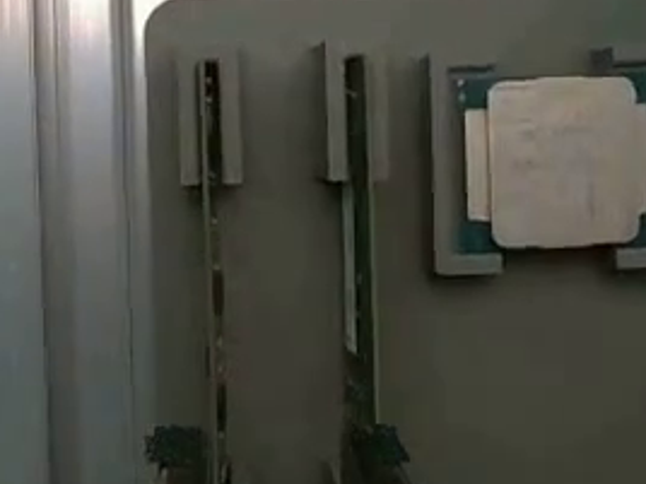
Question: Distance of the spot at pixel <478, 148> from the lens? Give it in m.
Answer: 0.233 metres

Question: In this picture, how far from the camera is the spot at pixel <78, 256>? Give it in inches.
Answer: 9.5 inches

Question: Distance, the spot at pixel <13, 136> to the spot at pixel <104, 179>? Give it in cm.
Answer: 2.6 centimetres

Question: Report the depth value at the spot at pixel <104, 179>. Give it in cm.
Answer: 24.0 centimetres

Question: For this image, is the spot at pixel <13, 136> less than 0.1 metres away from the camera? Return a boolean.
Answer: False

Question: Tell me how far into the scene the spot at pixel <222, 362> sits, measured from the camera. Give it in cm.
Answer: 23.7 centimetres

